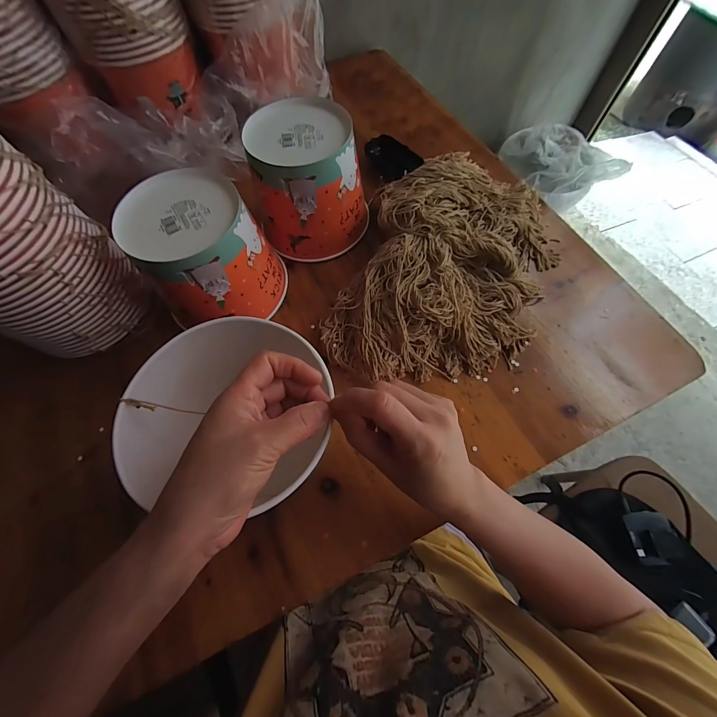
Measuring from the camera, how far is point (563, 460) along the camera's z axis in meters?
1.01

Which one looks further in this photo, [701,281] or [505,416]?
[701,281]

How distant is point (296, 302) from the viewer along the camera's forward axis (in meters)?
0.43

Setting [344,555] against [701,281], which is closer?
[344,555]

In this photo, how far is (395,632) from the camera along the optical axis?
0.27m

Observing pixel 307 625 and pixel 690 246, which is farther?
pixel 690 246

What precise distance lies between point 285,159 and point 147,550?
0.37 m

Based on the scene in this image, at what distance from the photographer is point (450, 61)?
742 millimetres

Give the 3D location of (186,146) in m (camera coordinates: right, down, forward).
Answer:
(-0.270, -0.332, 0.486)

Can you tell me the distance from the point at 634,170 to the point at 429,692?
6.967 ft

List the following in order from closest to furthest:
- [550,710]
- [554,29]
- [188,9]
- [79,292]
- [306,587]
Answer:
[550,710], [306,587], [79,292], [188,9], [554,29]

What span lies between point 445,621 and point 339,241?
0.44 meters

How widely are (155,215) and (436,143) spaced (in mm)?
472

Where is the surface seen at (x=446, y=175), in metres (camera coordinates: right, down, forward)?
(0.117, -0.244, 0.414)

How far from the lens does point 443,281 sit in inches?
14.07

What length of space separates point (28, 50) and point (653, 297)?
171.3cm

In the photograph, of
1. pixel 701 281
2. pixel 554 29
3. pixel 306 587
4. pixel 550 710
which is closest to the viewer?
pixel 550 710

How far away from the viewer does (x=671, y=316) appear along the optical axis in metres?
1.15

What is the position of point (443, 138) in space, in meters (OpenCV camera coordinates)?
(0.150, -0.391, 0.551)

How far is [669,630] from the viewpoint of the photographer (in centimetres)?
23.7

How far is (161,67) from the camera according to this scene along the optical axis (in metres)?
0.45

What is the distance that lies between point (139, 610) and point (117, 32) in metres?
0.62

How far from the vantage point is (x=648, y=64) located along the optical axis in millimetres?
1736
